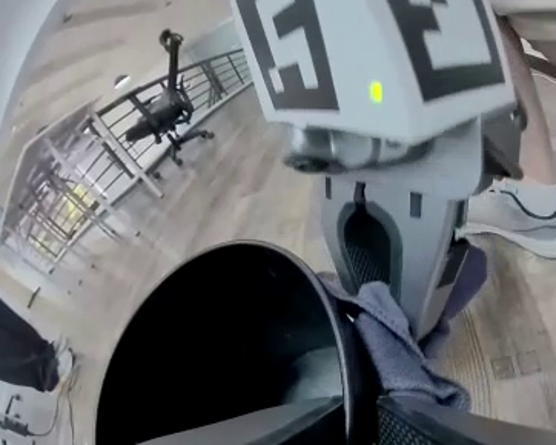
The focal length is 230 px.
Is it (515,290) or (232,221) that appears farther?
(232,221)

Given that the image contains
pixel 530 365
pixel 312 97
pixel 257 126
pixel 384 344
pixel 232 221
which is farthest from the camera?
pixel 257 126

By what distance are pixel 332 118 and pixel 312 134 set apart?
2.9 centimetres

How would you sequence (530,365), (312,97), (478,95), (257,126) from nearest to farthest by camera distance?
(478,95)
(312,97)
(530,365)
(257,126)

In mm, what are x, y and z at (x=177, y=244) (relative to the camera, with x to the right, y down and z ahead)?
(-393, 73, 938)

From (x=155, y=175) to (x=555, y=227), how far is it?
2.688 m

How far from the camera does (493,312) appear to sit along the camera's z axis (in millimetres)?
214

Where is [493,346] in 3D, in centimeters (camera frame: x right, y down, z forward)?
(27.5, 15.2, 18.4)

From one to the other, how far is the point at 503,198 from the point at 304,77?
0.356 m

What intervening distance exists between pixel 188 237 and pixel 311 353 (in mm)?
831

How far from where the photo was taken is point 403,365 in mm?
91

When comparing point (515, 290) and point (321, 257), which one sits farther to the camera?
point (321, 257)

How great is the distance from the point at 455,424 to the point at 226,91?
210.44 inches

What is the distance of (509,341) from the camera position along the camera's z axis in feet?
0.571

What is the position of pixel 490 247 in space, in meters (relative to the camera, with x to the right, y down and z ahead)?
(0.349, 0.023, 0.282)

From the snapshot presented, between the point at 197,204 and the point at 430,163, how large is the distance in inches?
44.77

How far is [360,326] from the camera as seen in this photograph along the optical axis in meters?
0.109

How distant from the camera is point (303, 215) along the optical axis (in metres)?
0.626

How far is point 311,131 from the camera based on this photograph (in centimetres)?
10.0

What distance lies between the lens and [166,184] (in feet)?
6.104

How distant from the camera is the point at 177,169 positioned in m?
2.049

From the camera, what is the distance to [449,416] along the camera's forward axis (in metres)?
0.045

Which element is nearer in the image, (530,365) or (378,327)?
(378,327)
